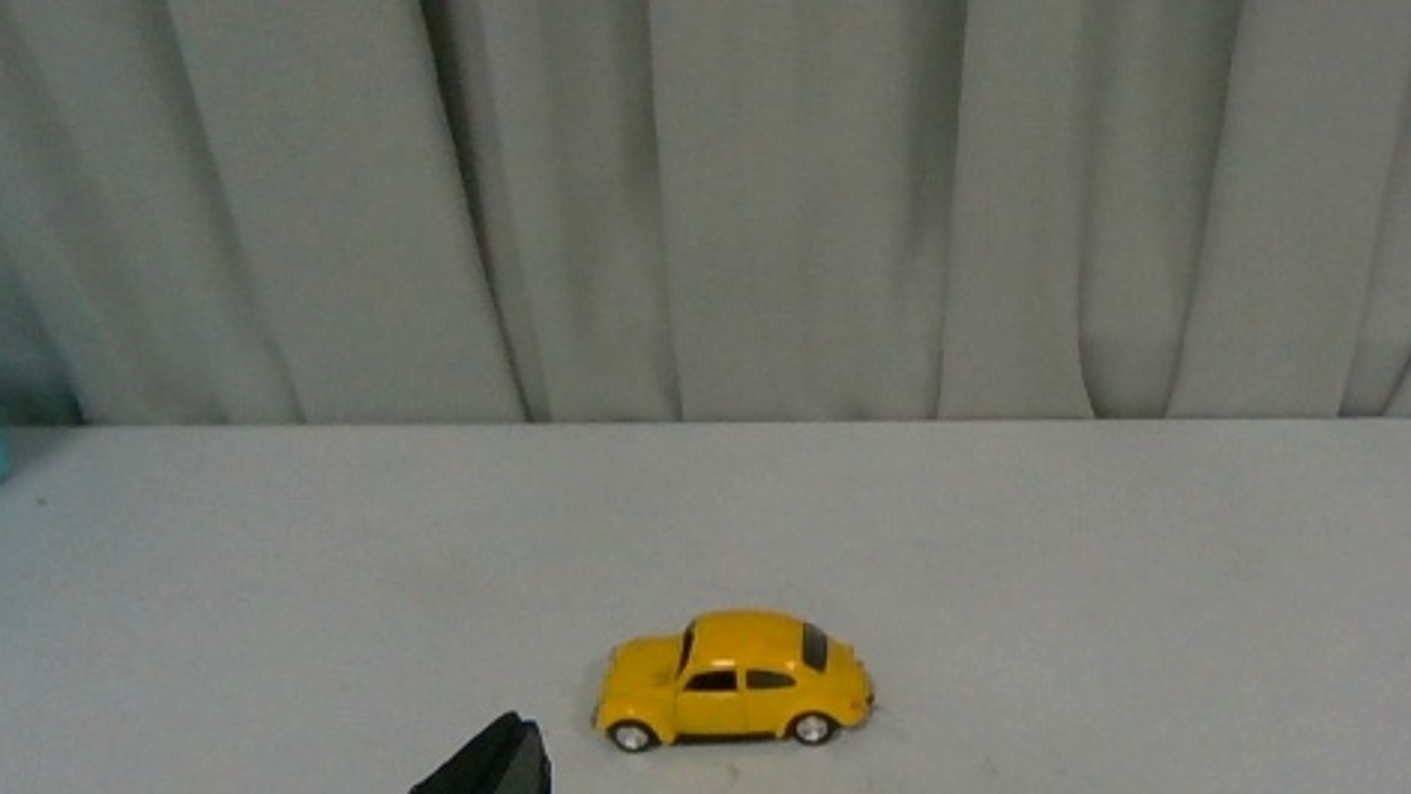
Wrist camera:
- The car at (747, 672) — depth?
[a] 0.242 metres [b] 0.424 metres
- b
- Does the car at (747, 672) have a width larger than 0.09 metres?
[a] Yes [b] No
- b
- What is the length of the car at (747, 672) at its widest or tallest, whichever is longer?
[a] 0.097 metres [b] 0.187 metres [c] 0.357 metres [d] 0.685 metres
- a
